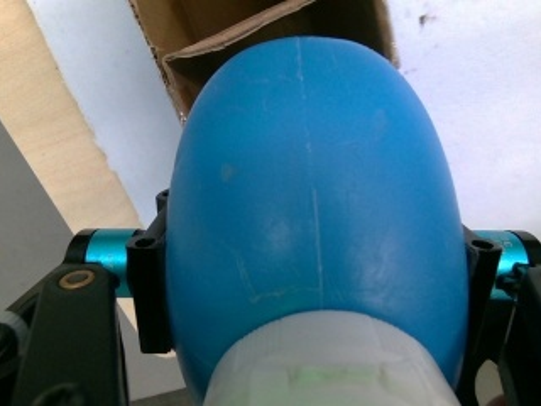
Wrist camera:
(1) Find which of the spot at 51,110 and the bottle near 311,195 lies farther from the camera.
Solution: Farther: the spot at 51,110
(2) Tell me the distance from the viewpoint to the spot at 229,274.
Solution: Close to 6.8 cm.
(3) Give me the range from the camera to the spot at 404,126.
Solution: It's about 7.9 cm away.
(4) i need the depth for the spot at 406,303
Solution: Roughly 6.7 cm.
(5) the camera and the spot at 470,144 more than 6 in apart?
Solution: Yes
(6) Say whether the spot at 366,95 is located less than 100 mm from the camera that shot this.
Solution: Yes
